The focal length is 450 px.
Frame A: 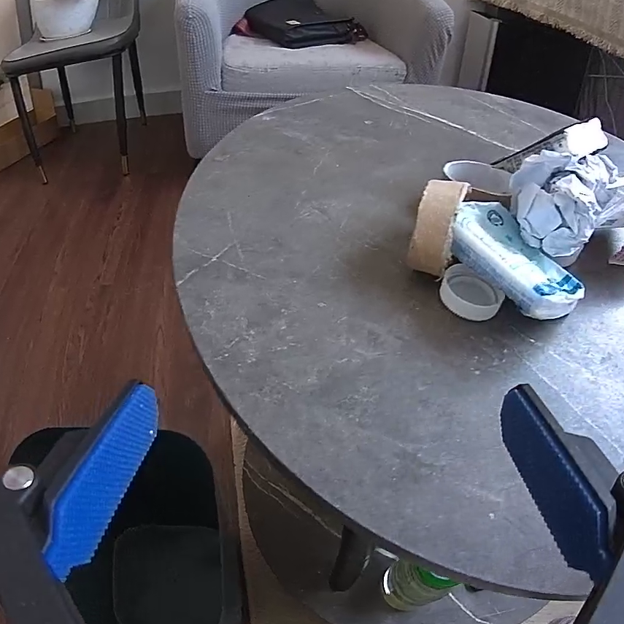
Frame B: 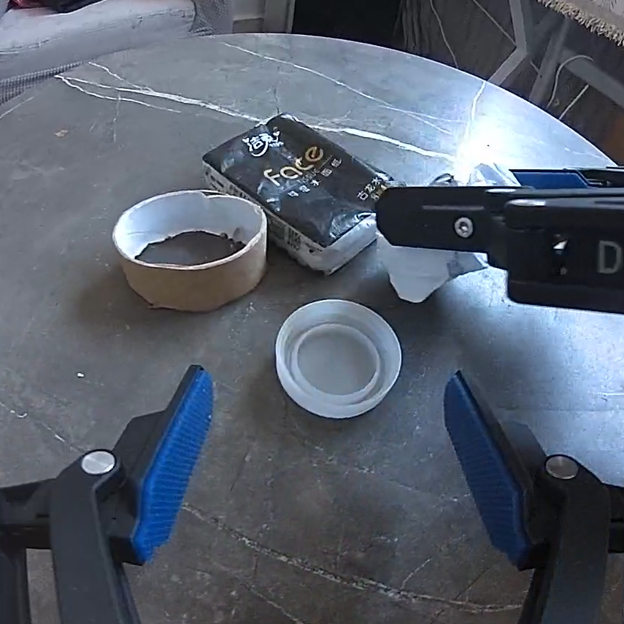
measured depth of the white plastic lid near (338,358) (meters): 0.15
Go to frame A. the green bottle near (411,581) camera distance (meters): 0.31
